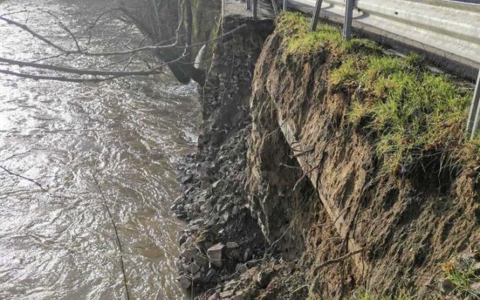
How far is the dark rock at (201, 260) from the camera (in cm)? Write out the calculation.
Edge pixels: (196, 253), (207, 264)
Physical size ≈ 24.0 cm
Size in pixels = √((207 − 196)² + (264 − 253)²) = 16 px
Focal length ≈ 410 px
Depth = focal length × physical size ÷ size in pixels = 410 × 24.0 ÷ 16 = 615.0 cm
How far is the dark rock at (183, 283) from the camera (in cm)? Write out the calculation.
Edge pixels: (178, 281), (191, 281)
Physical size ≈ 21.1 cm
Size in pixels = 191 − 178 = 13 px
Depth = focal length × physical size ÷ size in pixels = 410 × 21.1 ÷ 13 = 665.5 cm
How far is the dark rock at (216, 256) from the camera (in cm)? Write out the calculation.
Edge pixels: (218, 243), (218, 267)
Physical size ≈ 35.9 cm
Size in pixels = 267 − 243 = 24 px
Depth = focal length × physical size ÷ size in pixels = 410 × 35.9 ÷ 24 = 613.3 cm
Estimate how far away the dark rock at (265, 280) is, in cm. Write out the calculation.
Edge pixels: (264, 270), (264, 288)
Physical size ≈ 21.2 cm
Size in pixels = 288 − 270 = 18 px
Depth = focal length × physical size ÷ size in pixels = 410 × 21.2 ÷ 18 = 482.9 cm
